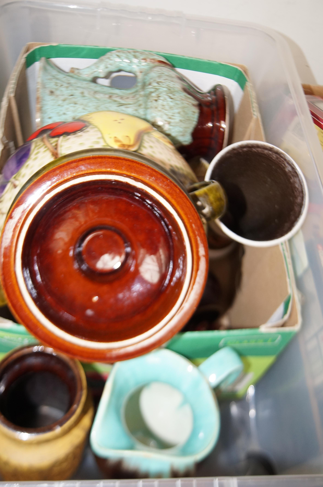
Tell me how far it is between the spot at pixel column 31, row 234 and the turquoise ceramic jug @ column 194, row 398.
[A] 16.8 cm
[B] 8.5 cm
A
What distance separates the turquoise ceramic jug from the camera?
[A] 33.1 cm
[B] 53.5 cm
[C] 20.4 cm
A
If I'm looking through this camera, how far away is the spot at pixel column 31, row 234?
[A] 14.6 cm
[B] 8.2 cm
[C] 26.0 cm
C
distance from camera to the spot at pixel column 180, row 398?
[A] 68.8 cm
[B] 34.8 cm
B
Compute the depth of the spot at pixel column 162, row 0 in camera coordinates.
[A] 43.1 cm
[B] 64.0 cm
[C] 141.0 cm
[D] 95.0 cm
A
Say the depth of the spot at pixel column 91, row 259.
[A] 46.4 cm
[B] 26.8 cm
B
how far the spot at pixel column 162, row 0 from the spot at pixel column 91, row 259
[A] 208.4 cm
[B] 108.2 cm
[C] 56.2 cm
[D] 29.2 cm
D
